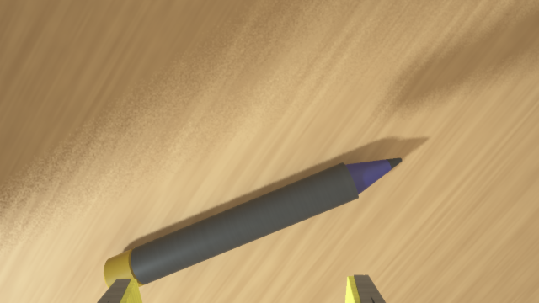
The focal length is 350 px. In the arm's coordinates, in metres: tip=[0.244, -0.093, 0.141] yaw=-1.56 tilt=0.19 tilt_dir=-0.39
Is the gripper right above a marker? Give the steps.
Marker: at (246, 222)
Going straight down, the gripper lands at: (244, 219)
Offset right in the image ≈ 0.001 m
Offset up in the image ≈ -0.001 m
Image right, in the arm's axes = (cos(yaw), sin(yaw)) = (cos(-1.56), sin(-1.56)) = (0.011, -1.000)
Image up, in the arm's axes = (-sin(yaw), cos(yaw)) = (1.000, 0.011)
Move = offset right × image right + offset up × image up = 0.001 × (0.011, -1.000) + (-0.001) × (1.000, 0.011) = (-0.001, -0.001) m
New position = tip + move = (0.244, -0.093) + (-0.001, -0.001) = (0.243, -0.094) m
Distance to move = √((-0.001)² + (-0.001)²) = 0.001 m
Lined up (within 0.02 m)? 0.001 < 0.02, so yes
